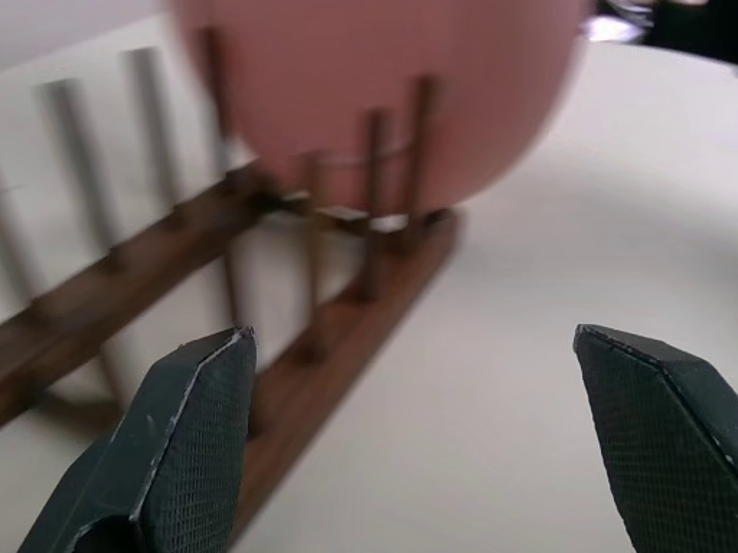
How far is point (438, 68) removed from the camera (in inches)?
8.33

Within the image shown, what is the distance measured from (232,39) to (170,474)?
228 millimetres

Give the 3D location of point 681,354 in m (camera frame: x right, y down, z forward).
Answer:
(0.044, 0.011, 0.080)

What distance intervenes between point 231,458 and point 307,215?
99mm

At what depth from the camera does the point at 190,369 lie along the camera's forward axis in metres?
0.08

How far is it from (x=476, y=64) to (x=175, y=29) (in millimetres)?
147

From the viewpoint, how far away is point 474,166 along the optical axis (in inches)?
9.26

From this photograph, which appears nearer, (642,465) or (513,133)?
(642,465)

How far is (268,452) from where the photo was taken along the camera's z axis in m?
0.18

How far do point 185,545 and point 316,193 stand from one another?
0.12 metres

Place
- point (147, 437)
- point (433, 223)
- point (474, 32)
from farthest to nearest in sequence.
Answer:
1. point (433, 223)
2. point (474, 32)
3. point (147, 437)

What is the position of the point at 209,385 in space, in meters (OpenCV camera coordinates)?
(-0.022, 0.015, 0.079)

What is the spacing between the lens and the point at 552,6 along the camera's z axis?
19.1 centimetres

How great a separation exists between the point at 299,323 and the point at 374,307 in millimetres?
33

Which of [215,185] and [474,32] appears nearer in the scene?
[474,32]

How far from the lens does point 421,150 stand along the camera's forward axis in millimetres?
229

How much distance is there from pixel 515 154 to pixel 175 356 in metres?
0.18

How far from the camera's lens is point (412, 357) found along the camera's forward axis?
23.2cm

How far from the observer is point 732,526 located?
0.199 feet

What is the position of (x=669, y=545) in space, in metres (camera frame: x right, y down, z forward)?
(0.039, 0.035, 0.072)

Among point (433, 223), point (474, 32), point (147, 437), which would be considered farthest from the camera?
point (433, 223)

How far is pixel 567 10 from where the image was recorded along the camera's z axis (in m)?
0.19
